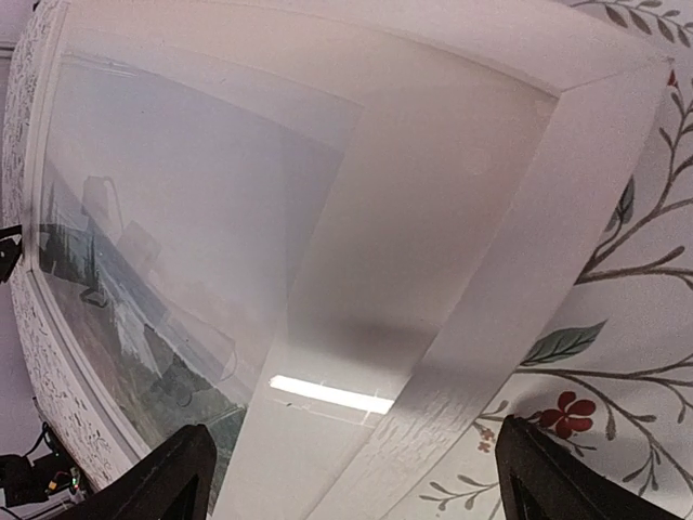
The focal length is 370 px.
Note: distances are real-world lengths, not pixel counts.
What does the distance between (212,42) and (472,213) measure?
122mm

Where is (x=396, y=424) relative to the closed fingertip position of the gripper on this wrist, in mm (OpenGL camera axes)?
(14, -1, -17)

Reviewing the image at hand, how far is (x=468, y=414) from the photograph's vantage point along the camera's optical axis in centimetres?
9.6

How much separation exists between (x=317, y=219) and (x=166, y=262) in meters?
0.088

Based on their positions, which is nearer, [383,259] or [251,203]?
[383,259]

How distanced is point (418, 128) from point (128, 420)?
0.899 feet

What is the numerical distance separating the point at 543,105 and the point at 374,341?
81 mm

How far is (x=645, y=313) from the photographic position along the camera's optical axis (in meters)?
0.072

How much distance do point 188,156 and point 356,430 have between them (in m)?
0.126

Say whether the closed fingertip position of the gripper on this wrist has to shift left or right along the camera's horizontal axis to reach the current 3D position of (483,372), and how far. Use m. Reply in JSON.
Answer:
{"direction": "right", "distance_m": 0.035}

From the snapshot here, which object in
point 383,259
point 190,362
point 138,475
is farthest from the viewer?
point 190,362

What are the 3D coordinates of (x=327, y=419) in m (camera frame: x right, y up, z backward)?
(-0.008, -0.058, -0.125)

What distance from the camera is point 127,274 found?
0.594 feet

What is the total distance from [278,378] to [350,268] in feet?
0.176

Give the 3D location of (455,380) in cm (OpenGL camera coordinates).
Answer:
(3.0, -3.4, -9.7)

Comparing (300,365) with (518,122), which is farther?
(300,365)

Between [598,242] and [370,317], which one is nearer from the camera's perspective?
[598,242]

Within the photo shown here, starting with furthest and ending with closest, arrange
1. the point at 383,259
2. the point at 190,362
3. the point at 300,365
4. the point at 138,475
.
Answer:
the point at 190,362
the point at 300,365
the point at 383,259
the point at 138,475

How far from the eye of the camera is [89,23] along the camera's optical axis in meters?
0.194

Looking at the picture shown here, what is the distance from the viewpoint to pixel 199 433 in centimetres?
9.0

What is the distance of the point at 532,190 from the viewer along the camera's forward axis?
0.077 meters

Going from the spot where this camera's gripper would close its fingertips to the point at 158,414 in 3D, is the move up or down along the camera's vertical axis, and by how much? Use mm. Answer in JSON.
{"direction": "down", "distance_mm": 41}

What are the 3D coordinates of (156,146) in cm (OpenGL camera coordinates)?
(-9.1, 5.3, -15.4)

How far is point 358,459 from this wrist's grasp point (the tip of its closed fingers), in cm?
3.4

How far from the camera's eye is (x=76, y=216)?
222 mm

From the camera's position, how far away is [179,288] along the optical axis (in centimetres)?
15.4

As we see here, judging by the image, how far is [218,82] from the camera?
128 millimetres
